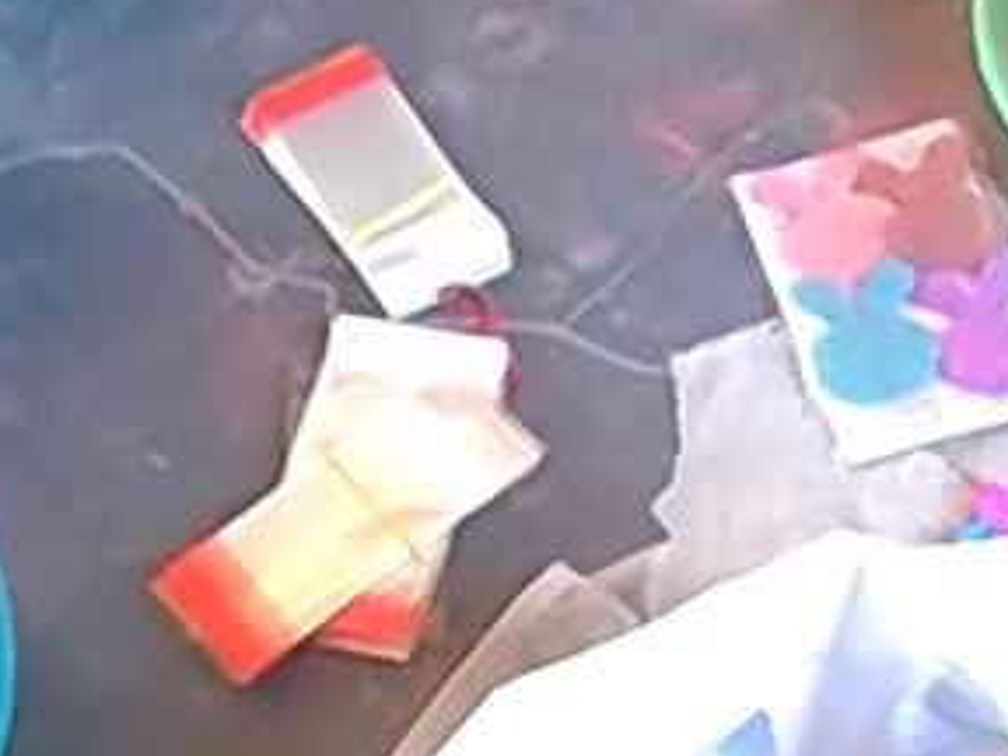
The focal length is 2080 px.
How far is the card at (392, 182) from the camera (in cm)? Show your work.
Endpoints: (310, 65), (480, 291)
Physical size ≈ 10.8 cm
Size in pixels = √((480 − 310)² + (291 − 65)²) = 283 px
Distance from the camera = focal length × physical size / size in pixels = 2080 × 10.8 / 283 = 79.4 cm
